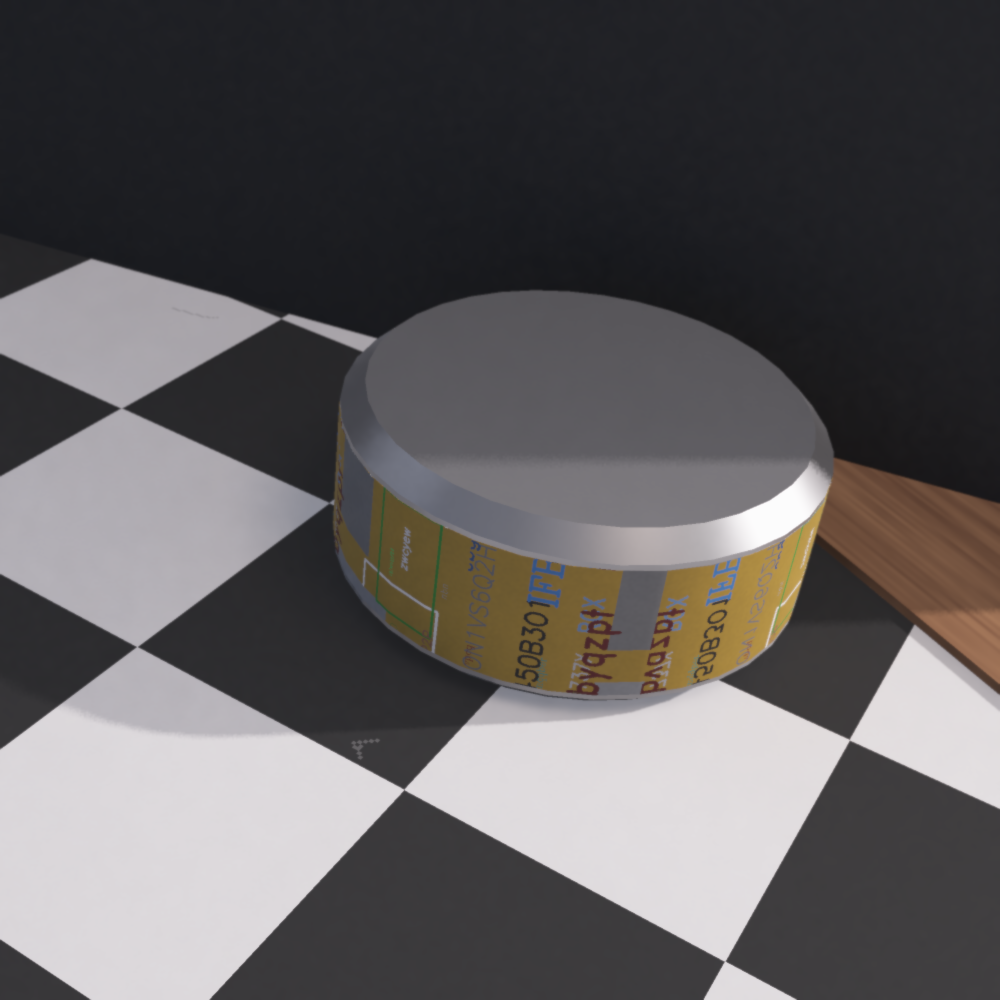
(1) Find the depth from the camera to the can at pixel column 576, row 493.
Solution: Approx. 8.4 in
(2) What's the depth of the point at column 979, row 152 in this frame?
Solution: Approx. 9.9 in
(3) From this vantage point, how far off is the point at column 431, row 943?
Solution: Approx. 7.3 in
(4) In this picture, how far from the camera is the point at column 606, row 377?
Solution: Approx. 9.6 in
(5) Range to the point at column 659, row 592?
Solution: Approx. 8.3 in
